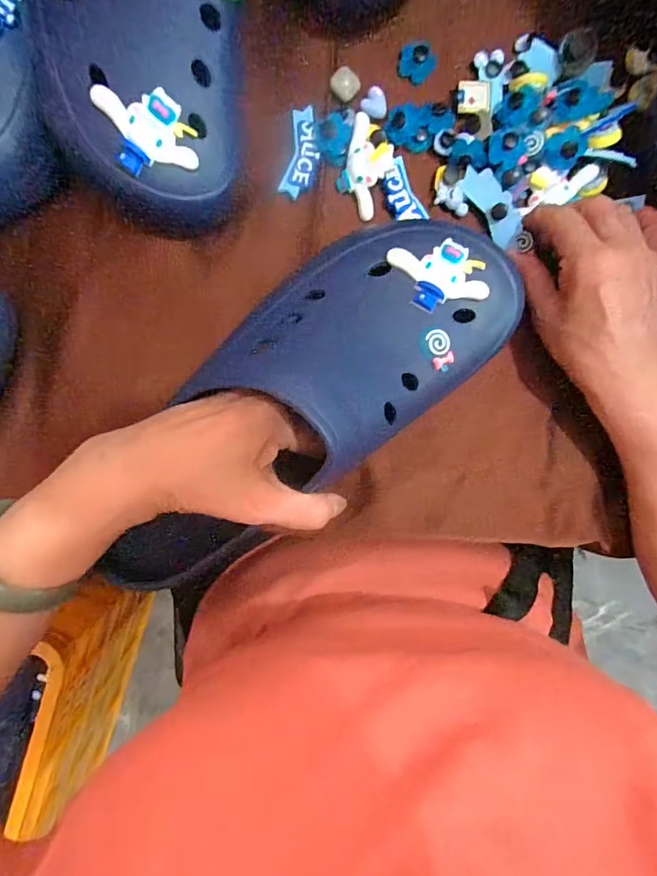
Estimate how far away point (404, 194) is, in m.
0.313
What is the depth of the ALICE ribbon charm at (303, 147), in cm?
31.6
